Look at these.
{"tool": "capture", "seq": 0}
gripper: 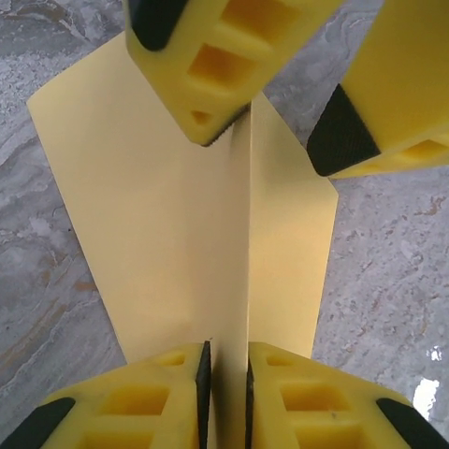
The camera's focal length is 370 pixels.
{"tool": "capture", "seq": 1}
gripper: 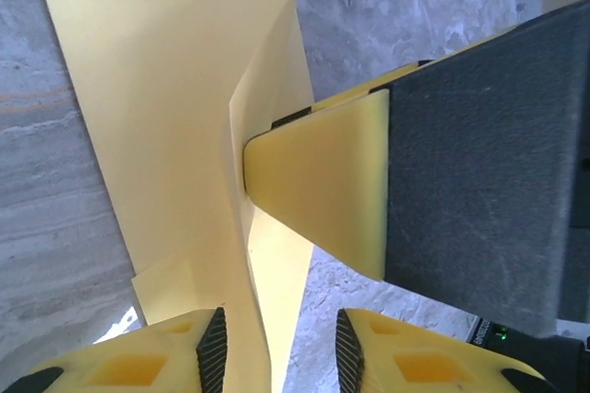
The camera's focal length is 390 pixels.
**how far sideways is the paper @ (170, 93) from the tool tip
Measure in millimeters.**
32 mm left

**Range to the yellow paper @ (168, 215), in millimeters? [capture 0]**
136 mm

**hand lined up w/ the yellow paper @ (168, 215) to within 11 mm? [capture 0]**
nope

